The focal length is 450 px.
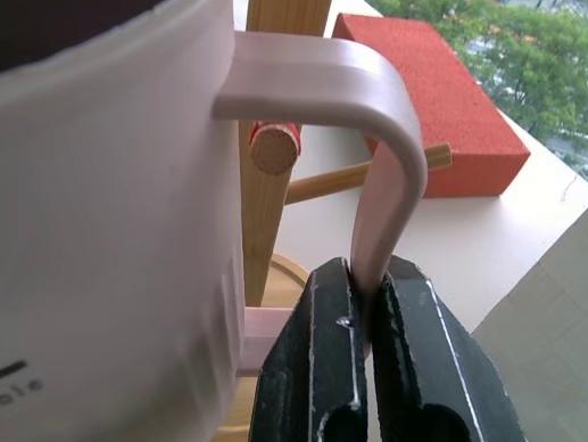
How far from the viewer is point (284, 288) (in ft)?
0.861

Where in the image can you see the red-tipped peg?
(275, 149)

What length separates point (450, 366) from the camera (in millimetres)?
62

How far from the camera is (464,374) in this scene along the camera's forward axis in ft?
0.201

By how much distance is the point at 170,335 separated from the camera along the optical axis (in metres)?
0.078

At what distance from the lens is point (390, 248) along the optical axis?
0.243ft

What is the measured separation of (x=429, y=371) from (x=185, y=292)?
0.040 meters

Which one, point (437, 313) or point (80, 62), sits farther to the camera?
point (437, 313)

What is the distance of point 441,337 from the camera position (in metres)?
0.066

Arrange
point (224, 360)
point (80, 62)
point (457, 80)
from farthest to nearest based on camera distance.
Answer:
point (457, 80)
point (224, 360)
point (80, 62)

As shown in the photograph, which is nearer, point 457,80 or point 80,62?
point 80,62

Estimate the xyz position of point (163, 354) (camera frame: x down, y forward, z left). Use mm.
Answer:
(23, 79, 23)

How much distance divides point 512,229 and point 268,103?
35.1cm

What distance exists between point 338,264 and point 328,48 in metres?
0.038

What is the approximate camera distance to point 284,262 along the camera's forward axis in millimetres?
271

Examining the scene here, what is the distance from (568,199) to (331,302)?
0.414 m

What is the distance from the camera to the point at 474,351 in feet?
0.213

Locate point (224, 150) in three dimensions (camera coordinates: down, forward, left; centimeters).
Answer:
(-1.1, 7.0, 1.1)
